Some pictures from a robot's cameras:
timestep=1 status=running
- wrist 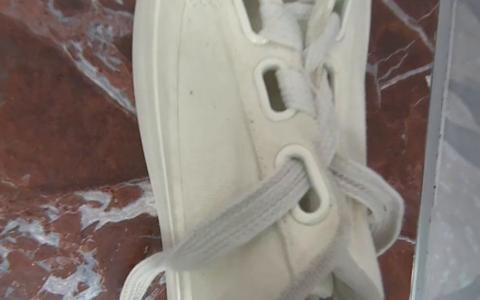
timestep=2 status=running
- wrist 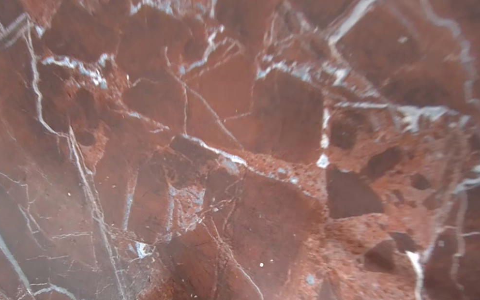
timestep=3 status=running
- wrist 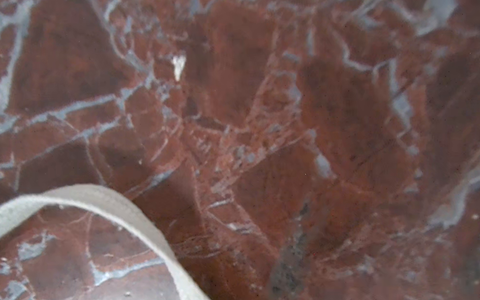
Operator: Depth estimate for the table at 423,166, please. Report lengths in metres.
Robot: Approximately 0.098 metres.
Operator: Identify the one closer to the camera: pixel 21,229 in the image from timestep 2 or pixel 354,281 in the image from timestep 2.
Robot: Pixel 354,281 in the image from timestep 2.
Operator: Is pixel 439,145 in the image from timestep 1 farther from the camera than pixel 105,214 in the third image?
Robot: Yes.
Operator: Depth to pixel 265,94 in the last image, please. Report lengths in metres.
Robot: Approximately 0.102 metres.
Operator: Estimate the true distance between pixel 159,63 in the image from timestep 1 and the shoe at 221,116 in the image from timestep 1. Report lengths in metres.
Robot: Approximately 0.031 metres.
